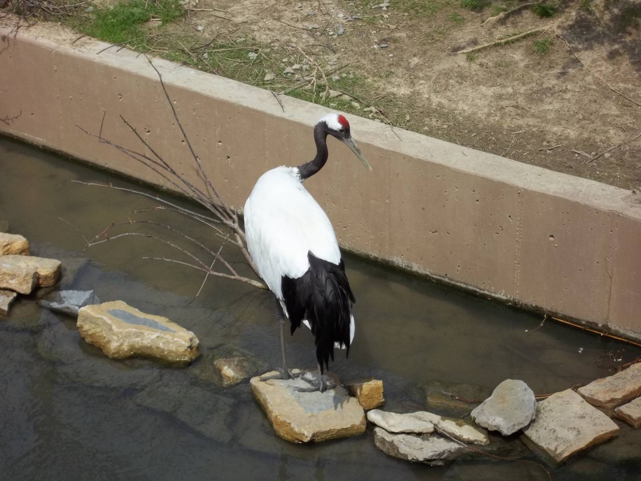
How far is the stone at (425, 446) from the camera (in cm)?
643.6
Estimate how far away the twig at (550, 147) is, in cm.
745.7
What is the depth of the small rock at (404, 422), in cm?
646.7
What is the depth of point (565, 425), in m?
6.582
